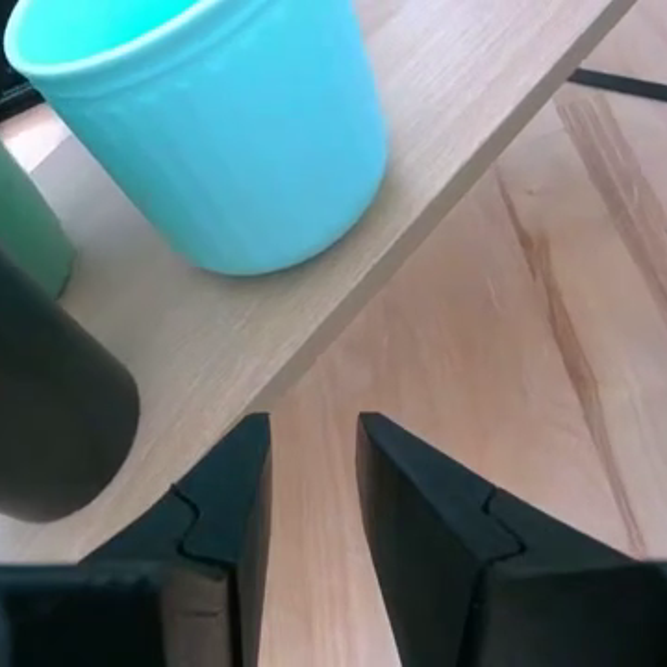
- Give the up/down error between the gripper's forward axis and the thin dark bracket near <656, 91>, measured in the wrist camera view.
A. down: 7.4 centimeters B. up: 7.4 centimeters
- B
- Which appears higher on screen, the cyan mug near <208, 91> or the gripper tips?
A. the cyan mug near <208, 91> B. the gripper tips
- A
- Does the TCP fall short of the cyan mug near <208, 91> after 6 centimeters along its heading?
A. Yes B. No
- B
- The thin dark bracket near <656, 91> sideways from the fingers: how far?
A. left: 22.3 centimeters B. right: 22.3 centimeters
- B
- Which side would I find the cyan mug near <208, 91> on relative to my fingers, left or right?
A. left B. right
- A
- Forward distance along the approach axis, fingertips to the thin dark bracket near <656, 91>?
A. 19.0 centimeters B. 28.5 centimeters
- B
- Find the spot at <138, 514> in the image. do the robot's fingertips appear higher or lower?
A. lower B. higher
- B
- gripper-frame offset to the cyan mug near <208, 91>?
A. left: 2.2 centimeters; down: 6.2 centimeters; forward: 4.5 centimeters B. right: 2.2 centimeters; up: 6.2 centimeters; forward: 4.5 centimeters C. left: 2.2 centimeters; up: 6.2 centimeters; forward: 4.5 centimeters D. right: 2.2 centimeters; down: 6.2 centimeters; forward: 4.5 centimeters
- C
